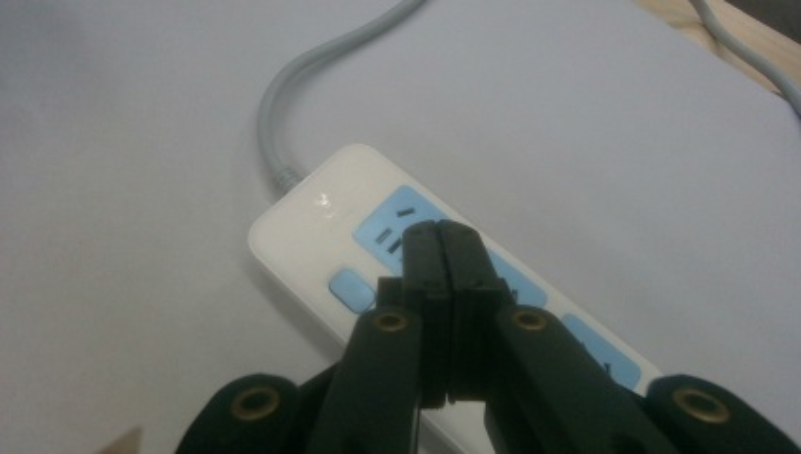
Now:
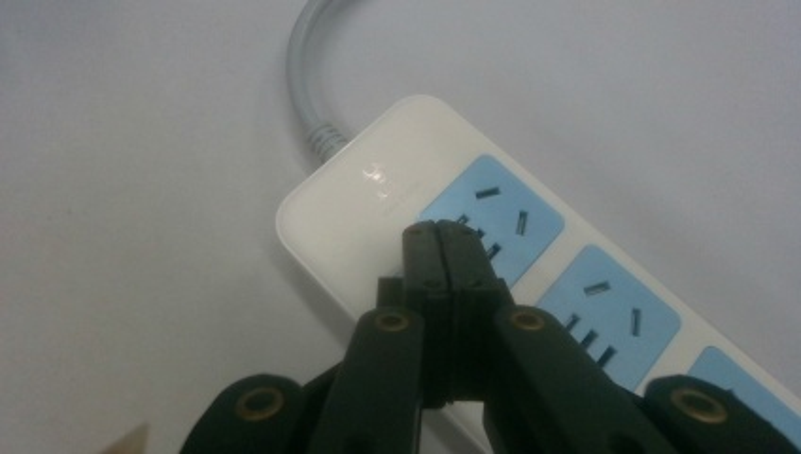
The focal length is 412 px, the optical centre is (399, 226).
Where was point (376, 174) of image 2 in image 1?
[324, 201]
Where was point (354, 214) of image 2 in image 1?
[307, 231]
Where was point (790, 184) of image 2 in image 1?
[642, 201]
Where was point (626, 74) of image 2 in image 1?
[520, 124]
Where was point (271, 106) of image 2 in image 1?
[245, 156]
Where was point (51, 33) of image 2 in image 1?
[68, 105]
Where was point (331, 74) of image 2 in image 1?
[292, 131]
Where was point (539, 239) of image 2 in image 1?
hidden
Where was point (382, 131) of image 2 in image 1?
[328, 171]
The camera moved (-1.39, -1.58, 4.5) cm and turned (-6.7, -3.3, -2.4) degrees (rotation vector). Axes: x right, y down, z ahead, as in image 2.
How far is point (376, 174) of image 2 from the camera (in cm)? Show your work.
In image 1: (324, 201)
Lens distortion: small
Without the rotation = (324, 201) rotated by (6.7, 3.3, 2.4) degrees = (350, 150)
Shift in x = 350 - 376 = -26 px
Pixels from centre = 350 - 399 = -49 px
Depth = (focal length * move right - pixels from centre * move ahead) / shift = (412 * (-1.39) - (-49) * 4.5) / (-26) = (-572.68 - (-220.5)) / (-26) = -352.18 / (-26) = 13.5 cm
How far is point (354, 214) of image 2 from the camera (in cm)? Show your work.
In image 1: (307, 231)
Lens distortion: small
Without the rotation = (307, 231) rotated by (6.7, 3.3, 2.4) degrees = (332, 180)
Shift in y = 180 - 214 = -34 px
Pixels from centre = 180 - 226 = -46 px
Depth = (focal length * move down - pixels from centre * move ahead) / shift = (412 * (-1.58) - (-46) * 4.5) / (-34) = (-650.96 - (-207)) / (-34) = -443.96 / (-34) = 13.1 cm
